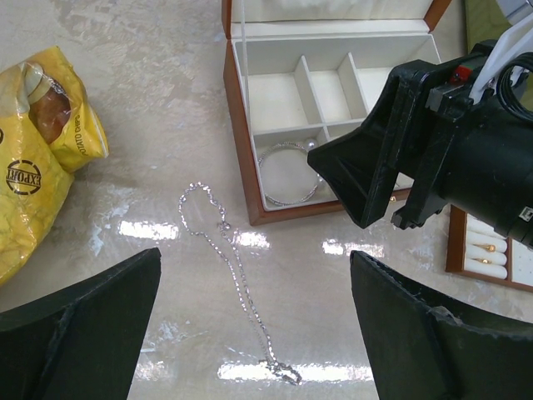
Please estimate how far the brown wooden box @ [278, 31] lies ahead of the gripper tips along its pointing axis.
254mm
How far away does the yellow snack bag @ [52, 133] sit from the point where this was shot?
246mm
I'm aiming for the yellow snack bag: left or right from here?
left
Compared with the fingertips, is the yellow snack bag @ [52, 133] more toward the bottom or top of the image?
top
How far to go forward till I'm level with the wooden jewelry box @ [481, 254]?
112mm
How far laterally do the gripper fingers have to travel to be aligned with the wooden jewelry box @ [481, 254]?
right 241mm
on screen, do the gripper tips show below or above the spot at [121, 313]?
above
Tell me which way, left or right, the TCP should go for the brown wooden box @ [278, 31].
right
